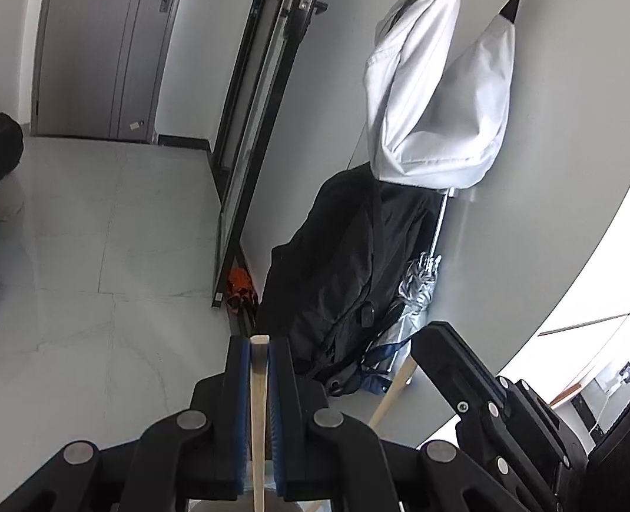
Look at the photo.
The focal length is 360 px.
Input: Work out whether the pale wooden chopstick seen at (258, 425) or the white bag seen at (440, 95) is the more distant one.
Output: The white bag
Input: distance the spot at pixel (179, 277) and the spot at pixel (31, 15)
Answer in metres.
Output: 1.84 meters
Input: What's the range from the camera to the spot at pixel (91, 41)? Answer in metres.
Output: 1.58 meters
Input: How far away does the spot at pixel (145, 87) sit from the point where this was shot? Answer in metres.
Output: 1.91 meters
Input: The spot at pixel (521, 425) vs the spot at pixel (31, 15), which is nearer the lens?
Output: The spot at pixel (521, 425)
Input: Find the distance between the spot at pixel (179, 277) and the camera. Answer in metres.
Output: 1.25 meters
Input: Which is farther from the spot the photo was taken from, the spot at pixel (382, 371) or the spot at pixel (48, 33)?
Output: The spot at pixel (48, 33)
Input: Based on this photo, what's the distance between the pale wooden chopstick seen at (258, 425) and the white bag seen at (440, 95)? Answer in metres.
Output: 0.46 meters
